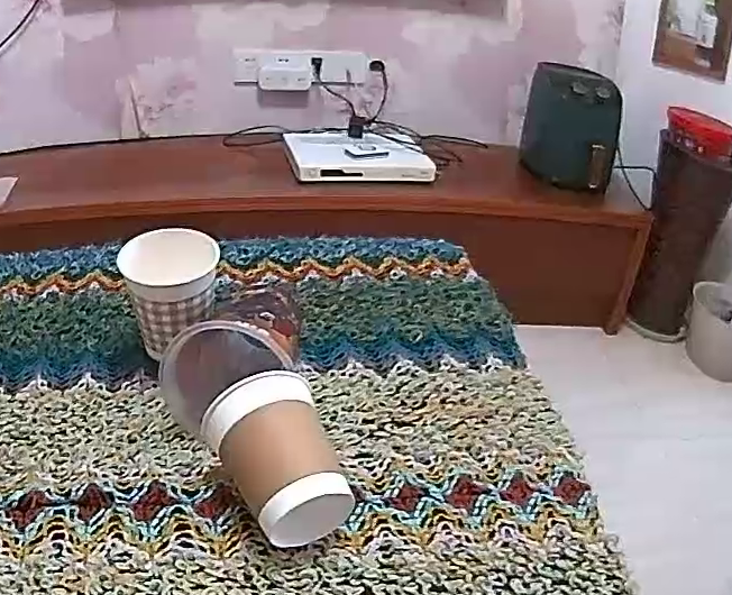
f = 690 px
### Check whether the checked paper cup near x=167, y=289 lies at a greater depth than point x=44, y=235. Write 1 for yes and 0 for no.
0

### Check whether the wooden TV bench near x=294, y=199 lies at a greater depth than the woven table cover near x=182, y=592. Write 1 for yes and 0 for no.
1

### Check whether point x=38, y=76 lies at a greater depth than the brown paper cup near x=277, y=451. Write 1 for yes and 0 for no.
1

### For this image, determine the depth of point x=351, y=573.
365 millimetres

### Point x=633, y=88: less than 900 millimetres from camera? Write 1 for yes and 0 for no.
0

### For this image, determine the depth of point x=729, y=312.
1799 millimetres

